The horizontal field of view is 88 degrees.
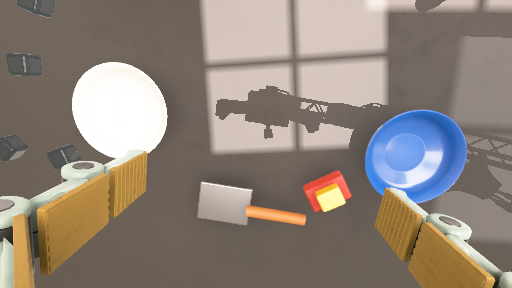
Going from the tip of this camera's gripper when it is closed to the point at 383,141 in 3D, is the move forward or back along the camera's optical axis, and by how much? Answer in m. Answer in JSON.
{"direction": "forward", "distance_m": 0.158}

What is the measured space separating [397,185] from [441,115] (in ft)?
0.351

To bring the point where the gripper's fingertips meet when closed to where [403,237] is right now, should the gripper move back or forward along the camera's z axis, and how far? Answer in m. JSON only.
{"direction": "back", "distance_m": 0.035}

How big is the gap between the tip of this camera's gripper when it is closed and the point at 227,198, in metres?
0.206

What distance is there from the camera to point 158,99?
359mm

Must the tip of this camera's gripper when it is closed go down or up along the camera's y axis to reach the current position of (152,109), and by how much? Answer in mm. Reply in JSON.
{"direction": "up", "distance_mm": 81}

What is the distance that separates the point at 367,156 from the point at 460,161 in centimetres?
11.7

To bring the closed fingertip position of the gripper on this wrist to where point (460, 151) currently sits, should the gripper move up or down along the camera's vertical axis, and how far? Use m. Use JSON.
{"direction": "up", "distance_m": 0.024}

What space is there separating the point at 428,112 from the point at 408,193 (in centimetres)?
11.3

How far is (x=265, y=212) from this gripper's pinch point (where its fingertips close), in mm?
193

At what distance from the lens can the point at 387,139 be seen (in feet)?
1.183

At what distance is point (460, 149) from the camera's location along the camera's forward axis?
0.337 meters

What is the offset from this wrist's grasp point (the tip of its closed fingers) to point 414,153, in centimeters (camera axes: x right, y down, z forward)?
(21.0, -2.1, 16.2)

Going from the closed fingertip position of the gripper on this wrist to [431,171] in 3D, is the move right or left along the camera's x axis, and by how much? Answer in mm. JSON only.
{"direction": "right", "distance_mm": 233}

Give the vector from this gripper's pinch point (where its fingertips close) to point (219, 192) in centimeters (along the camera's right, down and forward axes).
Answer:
(-5.9, 3.8, 19.3)

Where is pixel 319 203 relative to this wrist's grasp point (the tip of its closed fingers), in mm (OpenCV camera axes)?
(78, 45, 150)

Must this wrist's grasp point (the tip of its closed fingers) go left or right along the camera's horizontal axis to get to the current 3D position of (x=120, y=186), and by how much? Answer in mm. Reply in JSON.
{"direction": "left", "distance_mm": 90}

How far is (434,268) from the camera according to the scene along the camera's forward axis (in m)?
0.138

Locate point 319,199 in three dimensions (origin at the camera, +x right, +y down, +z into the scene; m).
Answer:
(0.083, 0.072, 0.350)

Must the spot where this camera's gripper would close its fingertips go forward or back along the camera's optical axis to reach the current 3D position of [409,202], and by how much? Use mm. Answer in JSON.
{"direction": "back", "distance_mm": 30}
